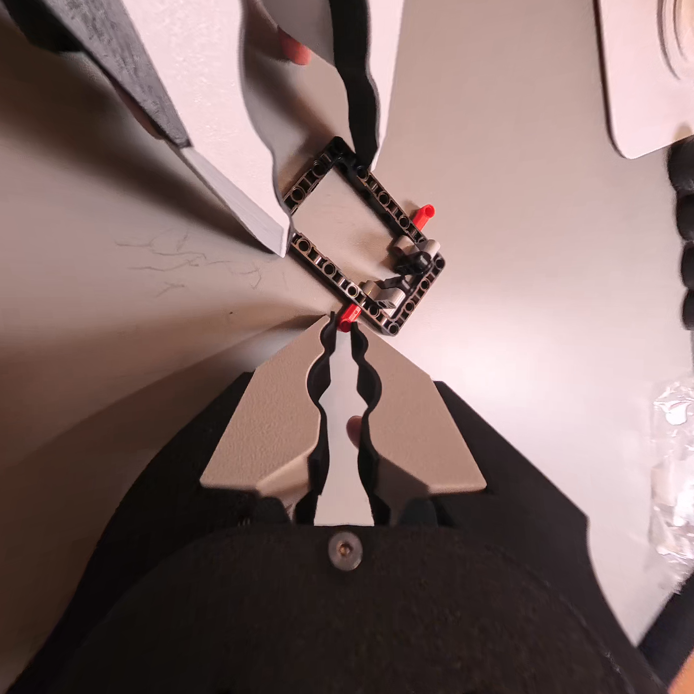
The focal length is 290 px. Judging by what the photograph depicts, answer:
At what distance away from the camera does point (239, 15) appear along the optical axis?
2.62 inches

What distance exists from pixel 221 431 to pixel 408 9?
0.221m

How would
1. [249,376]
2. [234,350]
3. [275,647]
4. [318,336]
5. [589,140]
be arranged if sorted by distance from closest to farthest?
[275,647] < [249,376] < [318,336] < [234,350] < [589,140]

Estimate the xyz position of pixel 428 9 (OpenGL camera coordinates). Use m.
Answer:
(0.044, 0.181, -0.156)

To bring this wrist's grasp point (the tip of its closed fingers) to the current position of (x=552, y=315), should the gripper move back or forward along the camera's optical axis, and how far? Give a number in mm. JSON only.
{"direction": "forward", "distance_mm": 72}

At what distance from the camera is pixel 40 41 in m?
0.069

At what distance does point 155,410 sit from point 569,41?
13.42 inches

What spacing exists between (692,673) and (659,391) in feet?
1.012

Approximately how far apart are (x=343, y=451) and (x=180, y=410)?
0.087 meters

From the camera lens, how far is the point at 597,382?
0.257m

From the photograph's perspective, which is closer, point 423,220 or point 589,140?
point 423,220

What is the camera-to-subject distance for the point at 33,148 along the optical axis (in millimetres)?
104

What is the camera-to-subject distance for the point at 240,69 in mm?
74

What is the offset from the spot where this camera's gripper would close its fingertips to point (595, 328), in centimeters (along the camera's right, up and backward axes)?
(21.1, 0.1, -9.4)

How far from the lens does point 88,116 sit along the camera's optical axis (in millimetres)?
109

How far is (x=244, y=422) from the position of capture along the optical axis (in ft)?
0.256

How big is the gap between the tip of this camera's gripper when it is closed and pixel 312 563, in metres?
0.116

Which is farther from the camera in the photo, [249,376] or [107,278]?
[107,278]

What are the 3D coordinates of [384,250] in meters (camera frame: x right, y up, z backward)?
(0.021, 0.054, -0.163)

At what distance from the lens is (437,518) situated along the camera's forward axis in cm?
5.9

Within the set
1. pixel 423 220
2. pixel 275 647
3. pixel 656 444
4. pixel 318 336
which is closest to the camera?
pixel 275 647

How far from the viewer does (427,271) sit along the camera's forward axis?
163mm

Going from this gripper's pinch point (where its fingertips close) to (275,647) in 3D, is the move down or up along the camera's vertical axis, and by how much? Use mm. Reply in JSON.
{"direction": "down", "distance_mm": 56}

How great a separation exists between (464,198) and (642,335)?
0.244 m

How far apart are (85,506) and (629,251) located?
40.7 centimetres

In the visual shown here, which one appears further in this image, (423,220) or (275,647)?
(423,220)

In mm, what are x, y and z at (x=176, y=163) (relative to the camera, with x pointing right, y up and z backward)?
(-71, 76, -121)
